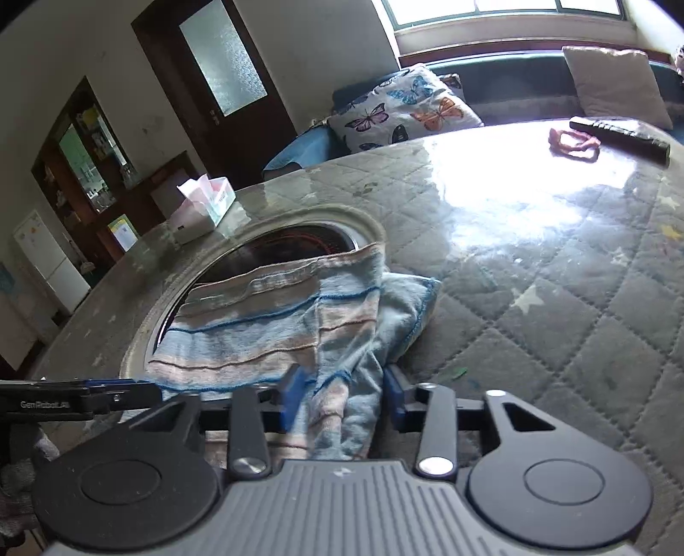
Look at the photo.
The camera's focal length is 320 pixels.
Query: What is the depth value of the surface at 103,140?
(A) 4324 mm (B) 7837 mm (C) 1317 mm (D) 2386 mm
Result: D
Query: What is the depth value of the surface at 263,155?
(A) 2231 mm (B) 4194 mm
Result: A
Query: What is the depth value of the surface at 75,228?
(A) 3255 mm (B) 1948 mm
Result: A
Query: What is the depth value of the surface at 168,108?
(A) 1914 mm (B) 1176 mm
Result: A
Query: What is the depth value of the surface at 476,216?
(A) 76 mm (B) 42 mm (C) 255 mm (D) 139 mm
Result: C
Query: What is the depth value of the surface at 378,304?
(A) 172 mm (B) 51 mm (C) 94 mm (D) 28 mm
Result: A
